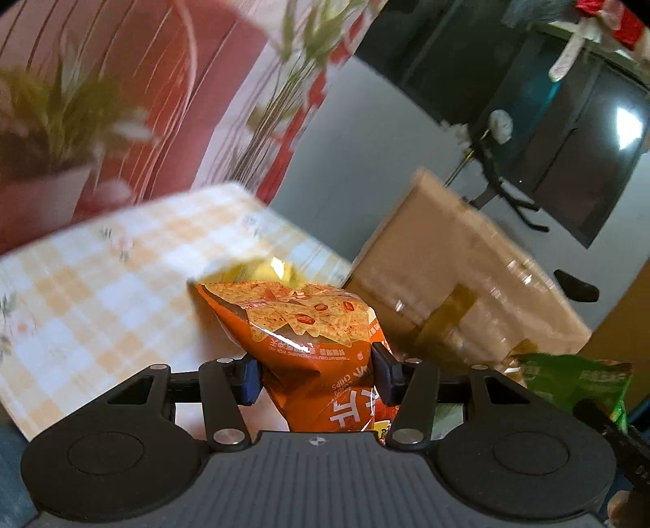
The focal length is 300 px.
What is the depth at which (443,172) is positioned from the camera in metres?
1.63

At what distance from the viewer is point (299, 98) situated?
2.181 ft

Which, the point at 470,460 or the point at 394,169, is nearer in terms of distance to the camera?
the point at 470,460

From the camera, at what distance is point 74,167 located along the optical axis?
0.26 m

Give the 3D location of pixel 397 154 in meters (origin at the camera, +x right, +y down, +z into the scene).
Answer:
(0.397, -0.609, 1.405)

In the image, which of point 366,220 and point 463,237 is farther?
point 366,220

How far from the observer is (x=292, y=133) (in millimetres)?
759

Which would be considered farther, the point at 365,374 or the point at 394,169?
the point at 394,169

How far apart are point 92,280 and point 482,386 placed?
1.058 feet

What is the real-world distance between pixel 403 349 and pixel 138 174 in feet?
1.48

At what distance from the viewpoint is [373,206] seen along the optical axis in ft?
5.13

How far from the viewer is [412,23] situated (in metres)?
1.07

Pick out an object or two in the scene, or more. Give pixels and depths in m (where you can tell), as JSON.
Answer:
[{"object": "orange chip bag", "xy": [308, 333], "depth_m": 0.130}, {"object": "yellow bag", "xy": [263, 271]}, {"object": "desk", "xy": [81, 292], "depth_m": 0.225}]

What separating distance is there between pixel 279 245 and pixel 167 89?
0.31m

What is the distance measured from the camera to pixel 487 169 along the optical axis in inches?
45.91

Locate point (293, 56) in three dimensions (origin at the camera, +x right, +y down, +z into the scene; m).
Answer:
(-0.052, -0.457, 0.512)

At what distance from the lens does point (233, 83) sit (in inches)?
17.21

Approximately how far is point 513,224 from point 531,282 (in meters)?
1.43
